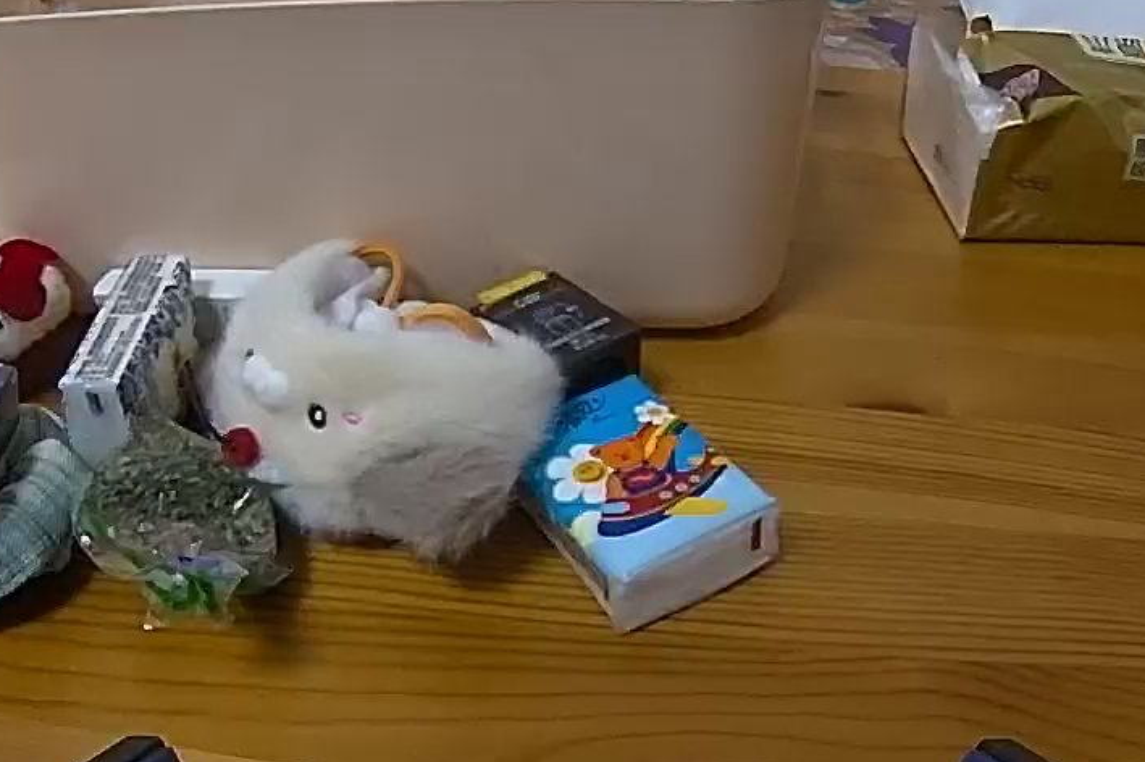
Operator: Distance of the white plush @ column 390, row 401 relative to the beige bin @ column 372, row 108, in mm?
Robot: 91 mm
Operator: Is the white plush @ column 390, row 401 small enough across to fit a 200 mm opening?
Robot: yes
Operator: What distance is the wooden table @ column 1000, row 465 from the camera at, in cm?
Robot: 34.4 cm
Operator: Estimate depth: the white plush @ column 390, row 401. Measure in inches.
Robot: 11.1 in
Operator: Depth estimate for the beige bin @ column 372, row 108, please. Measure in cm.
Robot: 31.6 cm
